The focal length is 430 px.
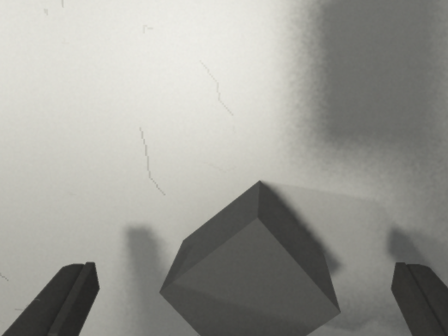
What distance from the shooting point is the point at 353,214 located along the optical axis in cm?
11.9

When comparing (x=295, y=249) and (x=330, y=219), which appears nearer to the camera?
(x=295, y=249)

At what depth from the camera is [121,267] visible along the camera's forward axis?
13.0 cm

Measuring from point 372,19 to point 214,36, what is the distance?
4.0 cm

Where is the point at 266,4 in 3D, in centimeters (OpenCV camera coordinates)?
(1.1, -4.1, 10.8)

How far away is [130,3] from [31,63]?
3.2 cm

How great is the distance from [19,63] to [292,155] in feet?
0.256

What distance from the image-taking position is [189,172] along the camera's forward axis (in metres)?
0.121

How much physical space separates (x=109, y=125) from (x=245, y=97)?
39 millimetres

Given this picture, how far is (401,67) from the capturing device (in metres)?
0.108

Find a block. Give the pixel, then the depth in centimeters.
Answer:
(250,281), 9.5 centimeters

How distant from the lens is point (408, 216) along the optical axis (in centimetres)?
11.8

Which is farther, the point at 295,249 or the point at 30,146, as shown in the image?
the point at 30,146

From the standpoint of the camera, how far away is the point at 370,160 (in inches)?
4.52

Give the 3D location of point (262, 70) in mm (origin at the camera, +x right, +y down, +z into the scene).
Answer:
(10, -25, 112)

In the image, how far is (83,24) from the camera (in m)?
0.113

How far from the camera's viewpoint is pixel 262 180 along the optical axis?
0.119 metres
